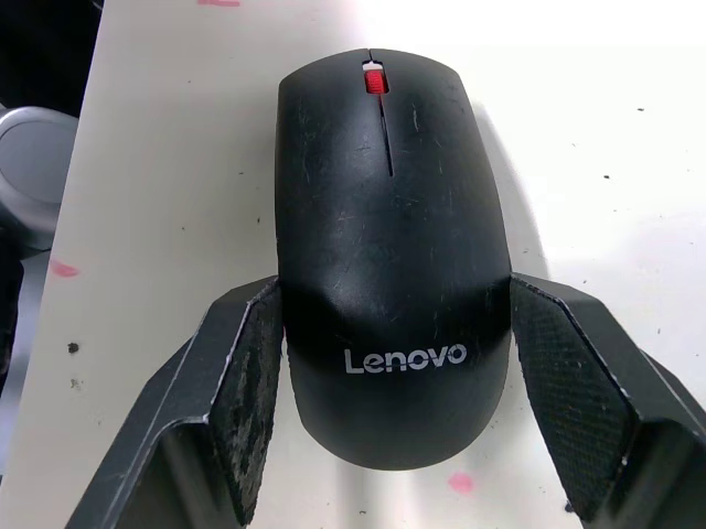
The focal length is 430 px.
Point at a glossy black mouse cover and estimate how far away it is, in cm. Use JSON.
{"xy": [393, 247], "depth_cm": 9.0}
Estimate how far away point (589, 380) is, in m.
0.063
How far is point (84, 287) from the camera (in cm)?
12.6
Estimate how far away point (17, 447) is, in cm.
11.4
